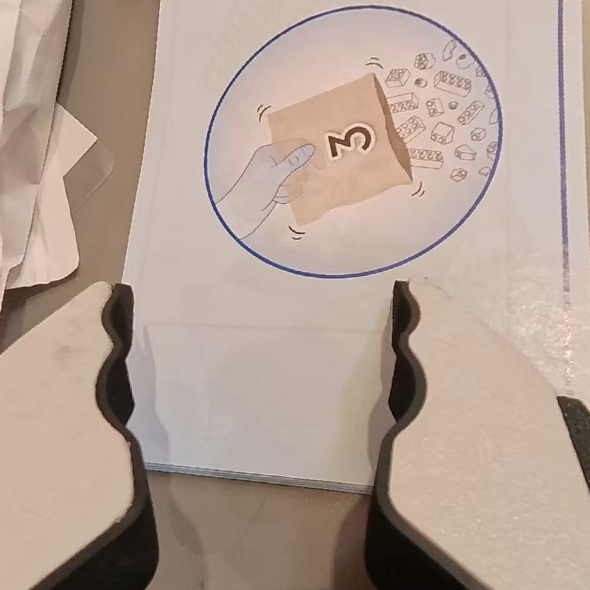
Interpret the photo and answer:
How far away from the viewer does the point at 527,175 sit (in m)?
0.152

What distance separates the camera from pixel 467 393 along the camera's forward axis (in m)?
0.092

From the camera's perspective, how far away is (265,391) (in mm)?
148

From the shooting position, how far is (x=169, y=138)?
7.05 inches

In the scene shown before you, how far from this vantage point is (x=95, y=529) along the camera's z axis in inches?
2.62

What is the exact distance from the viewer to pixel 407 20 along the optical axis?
17.2 centimetres
